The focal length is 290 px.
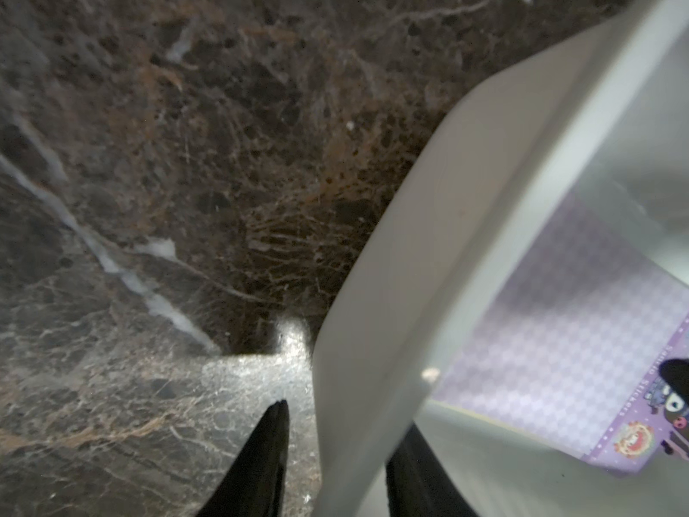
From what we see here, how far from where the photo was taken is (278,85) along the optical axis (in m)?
0.085

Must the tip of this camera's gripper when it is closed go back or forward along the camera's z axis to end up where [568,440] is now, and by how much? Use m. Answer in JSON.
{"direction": "forward", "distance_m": 0.049}

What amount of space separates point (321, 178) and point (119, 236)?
0.065 meters

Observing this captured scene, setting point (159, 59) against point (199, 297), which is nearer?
point (159, 59)

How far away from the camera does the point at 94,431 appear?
10.2 cm

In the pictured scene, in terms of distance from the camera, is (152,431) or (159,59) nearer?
(159,59)

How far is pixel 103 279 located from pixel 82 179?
29 millimetres

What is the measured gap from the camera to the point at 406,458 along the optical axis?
0.072m

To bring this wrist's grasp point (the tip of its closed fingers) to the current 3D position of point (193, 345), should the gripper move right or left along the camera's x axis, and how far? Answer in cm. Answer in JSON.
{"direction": "left", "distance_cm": 4.9}

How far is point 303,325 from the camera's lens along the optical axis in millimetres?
111

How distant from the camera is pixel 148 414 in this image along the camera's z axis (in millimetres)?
105

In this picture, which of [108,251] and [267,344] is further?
[267,344]

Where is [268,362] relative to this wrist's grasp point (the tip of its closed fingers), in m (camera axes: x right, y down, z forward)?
(-0.025, -0.010, 0.015)

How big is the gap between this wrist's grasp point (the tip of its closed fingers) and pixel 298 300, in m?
0.037

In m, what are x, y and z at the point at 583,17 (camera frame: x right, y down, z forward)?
(0.084, -0.079, 0.104)

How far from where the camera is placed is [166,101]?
0.079 m

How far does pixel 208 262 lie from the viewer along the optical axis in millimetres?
95

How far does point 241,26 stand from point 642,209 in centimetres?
16.1

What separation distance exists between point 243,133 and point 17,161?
61mm

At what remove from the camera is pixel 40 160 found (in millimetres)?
75

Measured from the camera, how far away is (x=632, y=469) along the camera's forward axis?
15.3cm

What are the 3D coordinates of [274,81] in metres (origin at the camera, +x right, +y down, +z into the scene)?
(-0.021, -0.050, 0.085)

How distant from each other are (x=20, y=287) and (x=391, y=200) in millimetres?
120

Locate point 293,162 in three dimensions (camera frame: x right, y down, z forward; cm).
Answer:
(-1.7, -2.9, 9.3)
